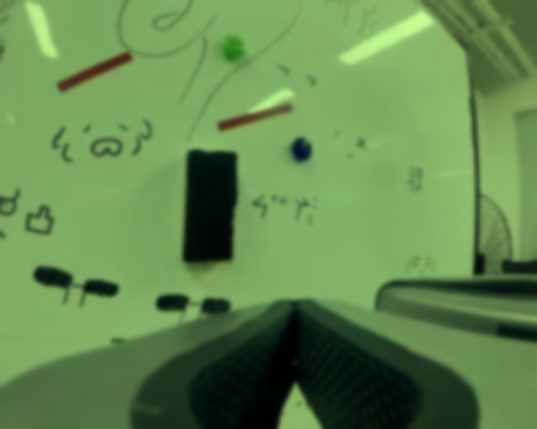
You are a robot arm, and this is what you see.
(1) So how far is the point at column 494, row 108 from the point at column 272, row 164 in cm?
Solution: about 305.5 centimetres
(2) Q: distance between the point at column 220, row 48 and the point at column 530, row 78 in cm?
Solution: about 317.6 centimetres
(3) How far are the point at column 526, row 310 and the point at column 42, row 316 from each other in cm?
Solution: about 34.9 centimetres
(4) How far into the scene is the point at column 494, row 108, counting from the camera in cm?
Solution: about 220.7 centimetres
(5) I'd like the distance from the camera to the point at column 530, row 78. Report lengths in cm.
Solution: about 188.3 centimetres
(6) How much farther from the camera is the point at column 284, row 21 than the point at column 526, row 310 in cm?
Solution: about 25.6 centimetres
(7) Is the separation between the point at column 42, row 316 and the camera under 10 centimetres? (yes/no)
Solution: no
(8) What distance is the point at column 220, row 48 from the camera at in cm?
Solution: about 29.9 centimetres
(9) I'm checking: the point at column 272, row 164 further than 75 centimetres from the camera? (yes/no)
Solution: no
